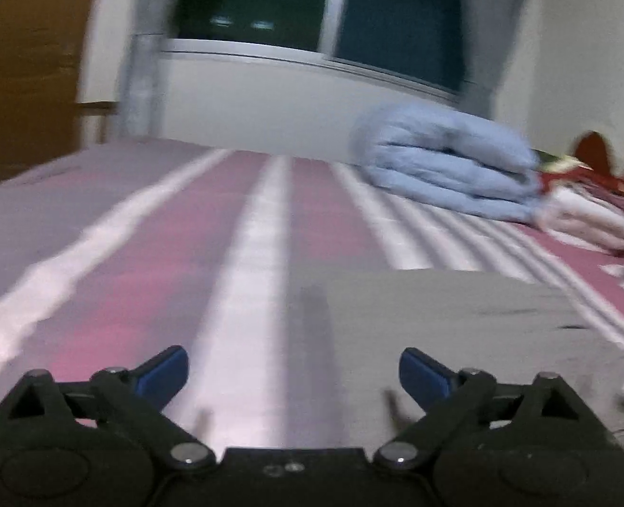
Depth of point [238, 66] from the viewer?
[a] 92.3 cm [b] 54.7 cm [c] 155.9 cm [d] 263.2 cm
c
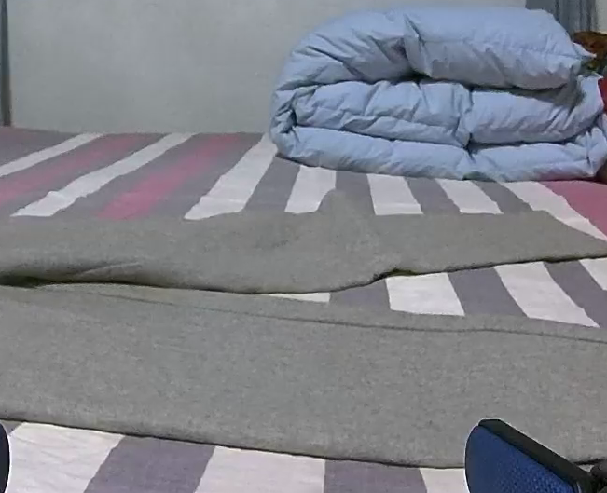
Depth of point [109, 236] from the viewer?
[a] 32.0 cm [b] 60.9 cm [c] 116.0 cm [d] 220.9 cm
b
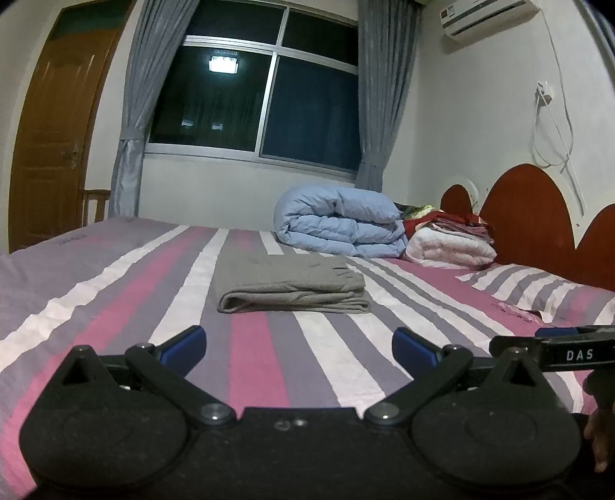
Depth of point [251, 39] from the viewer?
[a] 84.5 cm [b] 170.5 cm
b
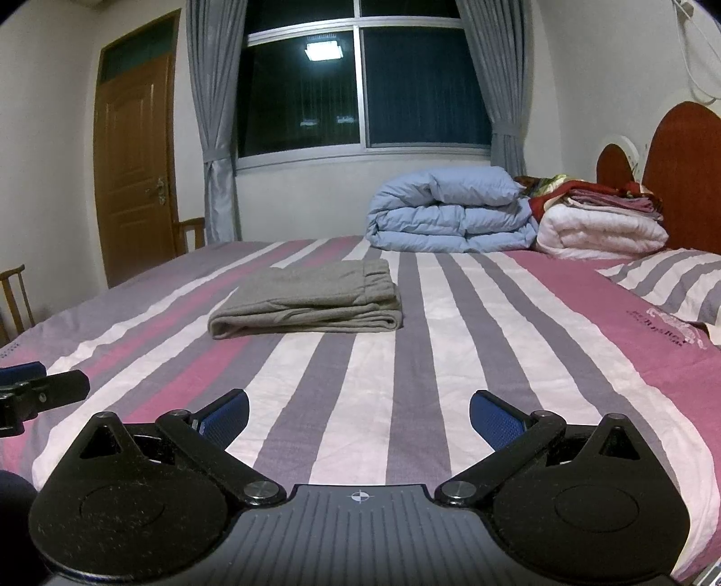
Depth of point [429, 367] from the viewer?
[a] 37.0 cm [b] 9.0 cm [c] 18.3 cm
a
